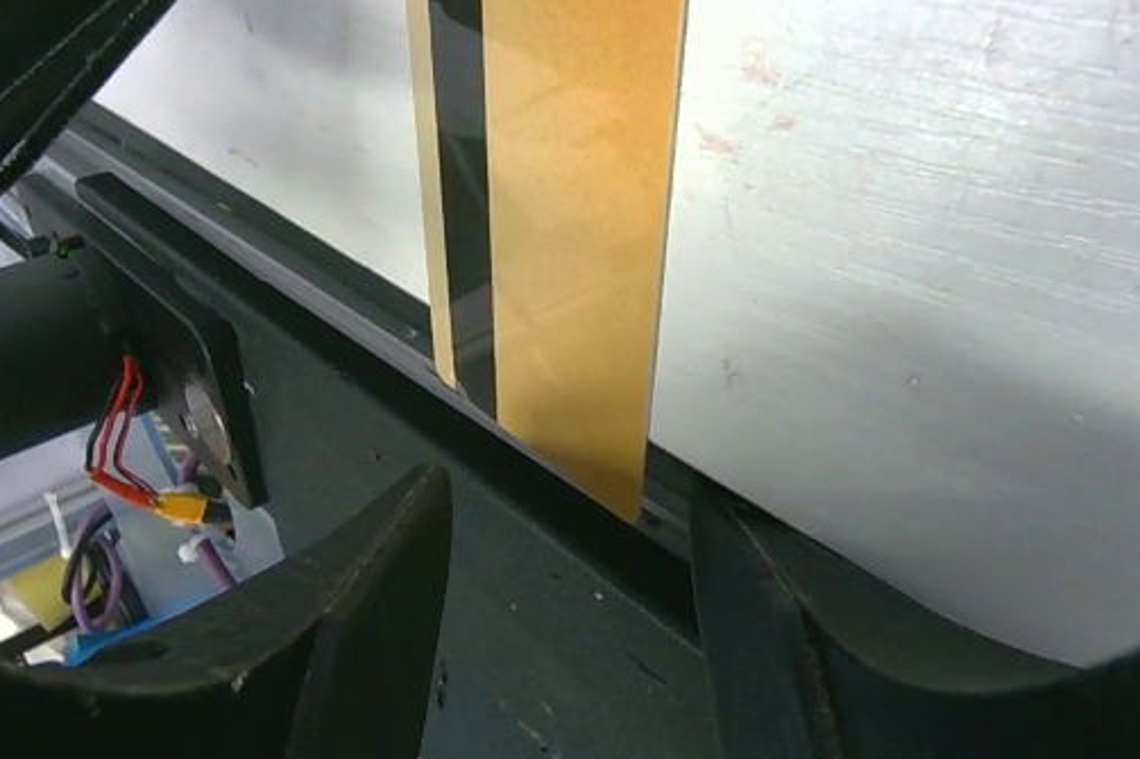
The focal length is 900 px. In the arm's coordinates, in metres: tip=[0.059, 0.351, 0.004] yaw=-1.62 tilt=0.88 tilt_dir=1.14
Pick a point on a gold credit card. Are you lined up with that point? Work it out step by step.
Gold credit card: pixel (545, 7)
Spot straight below the gripper: (581, 479)
Error right in the image ≈ -0.006 m
Error up in the image ≈ 0.075 m
Image right, in the arm's axes = (cos(yaw), sin(yaw)) = (cos(-1.62), sin(-1.62)) = (-0.049, -0.999)
Image up, in the arm's axes = (-sin(yaw), cos(yaw)) = (0.999, -0.049)
Move = error right × image right + error up × image up = -0.006 × (-0.049, -0.999) + 0.075 × (0.999, -0.049) = (0.075, 0.002) m
Target = tip + move = (0.059, 0.351) + (0.075, 0.002) = (0.134, 0.353) m
Length of the move = √(0.075² + 0.002²) = 0.075 m
Lined up (within 0.02 m)? 0.075 ≥ 0.02, so no
